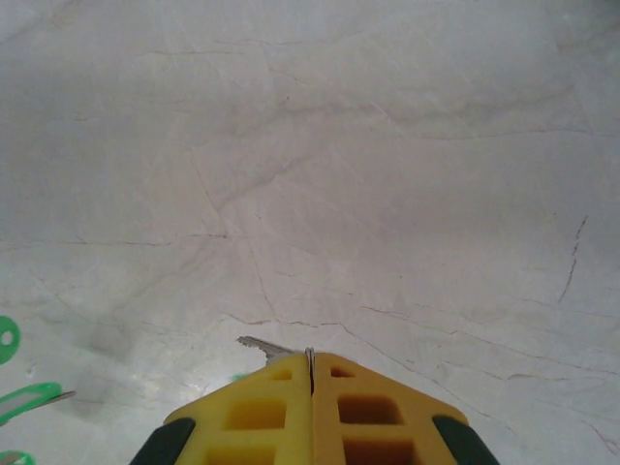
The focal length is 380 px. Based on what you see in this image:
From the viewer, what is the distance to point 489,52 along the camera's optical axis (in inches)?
7.94

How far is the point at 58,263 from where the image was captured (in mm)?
245

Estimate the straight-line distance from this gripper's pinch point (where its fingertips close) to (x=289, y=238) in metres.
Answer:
0.13

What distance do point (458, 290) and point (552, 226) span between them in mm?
57

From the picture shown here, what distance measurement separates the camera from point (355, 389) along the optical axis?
0.07m

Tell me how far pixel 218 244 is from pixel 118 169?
83mm

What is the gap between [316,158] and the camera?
8.53 inches

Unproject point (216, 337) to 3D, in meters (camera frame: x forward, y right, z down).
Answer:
(0.223, -0.052, 0.061)

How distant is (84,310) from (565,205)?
284 millimetres

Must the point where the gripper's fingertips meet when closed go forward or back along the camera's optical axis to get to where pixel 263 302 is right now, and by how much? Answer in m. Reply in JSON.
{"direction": "forward", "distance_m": 0.126}

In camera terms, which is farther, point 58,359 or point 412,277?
point 58,359

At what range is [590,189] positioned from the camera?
0.19m

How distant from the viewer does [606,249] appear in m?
0.19

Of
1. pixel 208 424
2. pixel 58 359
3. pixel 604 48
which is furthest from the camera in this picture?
pixel 58 359

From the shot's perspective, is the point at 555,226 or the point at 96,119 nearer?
the point at 555,226

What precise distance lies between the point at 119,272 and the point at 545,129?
256 millimetres

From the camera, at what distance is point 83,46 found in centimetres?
24.8

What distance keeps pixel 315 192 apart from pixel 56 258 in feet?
0.57

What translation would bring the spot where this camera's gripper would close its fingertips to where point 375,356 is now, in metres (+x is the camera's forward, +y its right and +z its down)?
(0.114, 0.037, 0.031)

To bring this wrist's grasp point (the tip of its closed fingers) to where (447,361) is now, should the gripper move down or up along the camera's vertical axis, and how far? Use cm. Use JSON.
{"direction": "down", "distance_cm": 3.2}

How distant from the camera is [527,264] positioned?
0.20 meters

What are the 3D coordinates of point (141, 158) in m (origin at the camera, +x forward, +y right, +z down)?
(0.237, -0.102, -0.047)

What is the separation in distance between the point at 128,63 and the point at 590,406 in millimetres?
325

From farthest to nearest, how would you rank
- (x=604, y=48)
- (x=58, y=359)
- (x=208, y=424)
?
(x=58, y=359), (x=604, y=48), (x=208, y=424)

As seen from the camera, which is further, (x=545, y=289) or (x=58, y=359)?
(x=58, y=359)

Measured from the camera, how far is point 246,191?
0.732ft

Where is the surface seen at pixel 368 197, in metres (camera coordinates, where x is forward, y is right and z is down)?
(0.210, 0.035, -0.020)
